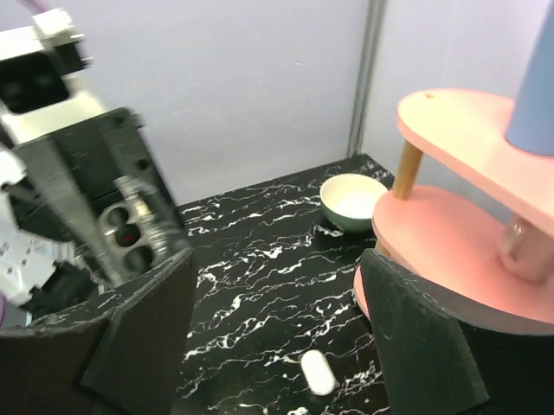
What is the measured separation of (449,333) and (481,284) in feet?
1.37

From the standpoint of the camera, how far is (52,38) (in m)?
0.21

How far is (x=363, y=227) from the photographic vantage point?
72.0 cm

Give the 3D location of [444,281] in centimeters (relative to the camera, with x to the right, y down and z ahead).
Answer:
(20.7, 8.9, 42.5)

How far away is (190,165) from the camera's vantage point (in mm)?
826

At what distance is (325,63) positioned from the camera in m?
0.82

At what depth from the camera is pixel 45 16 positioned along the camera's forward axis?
215 millimetres

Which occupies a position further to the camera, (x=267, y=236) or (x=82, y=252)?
(x=267, y=236)

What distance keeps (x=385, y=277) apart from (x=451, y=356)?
0.144 feet

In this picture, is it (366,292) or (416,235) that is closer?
(366,292)

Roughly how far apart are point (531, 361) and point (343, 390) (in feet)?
1.73

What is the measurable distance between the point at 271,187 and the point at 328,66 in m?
0.33

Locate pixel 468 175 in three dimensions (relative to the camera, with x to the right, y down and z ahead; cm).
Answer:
(18.3, -3.5, 32.7)

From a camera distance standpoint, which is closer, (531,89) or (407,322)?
(407,322)

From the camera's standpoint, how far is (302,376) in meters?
0.53

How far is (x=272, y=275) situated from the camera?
67.2 cm

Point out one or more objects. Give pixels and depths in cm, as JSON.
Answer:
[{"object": "bowl", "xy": [344, 221], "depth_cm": 71.3}]

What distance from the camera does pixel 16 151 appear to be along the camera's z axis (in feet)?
0.66
